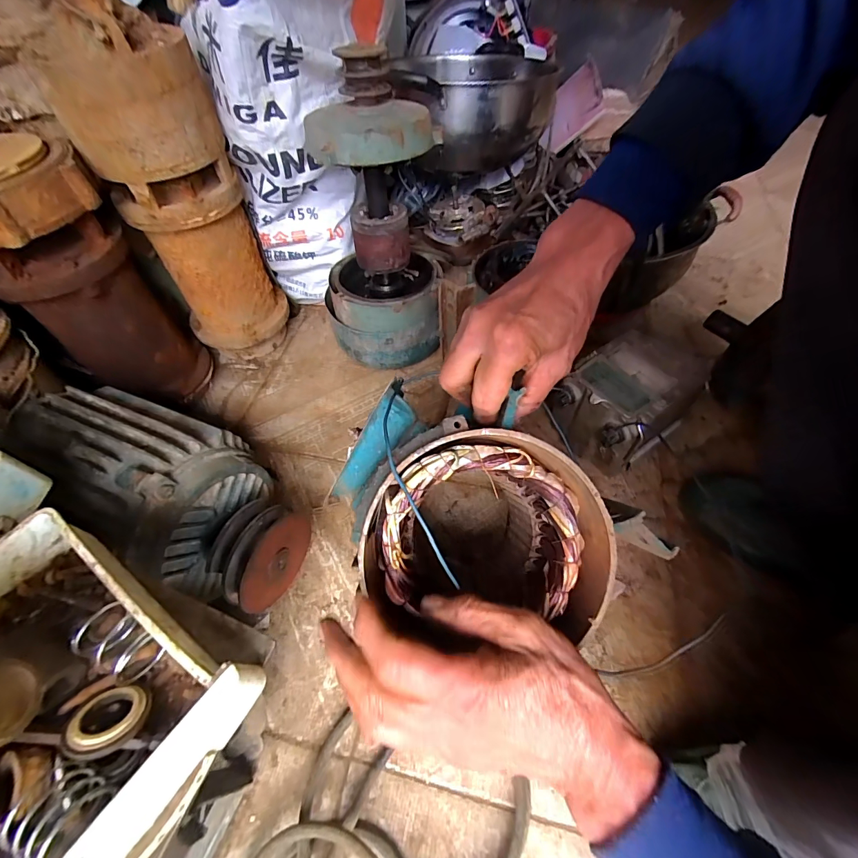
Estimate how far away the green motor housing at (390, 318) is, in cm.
64.2
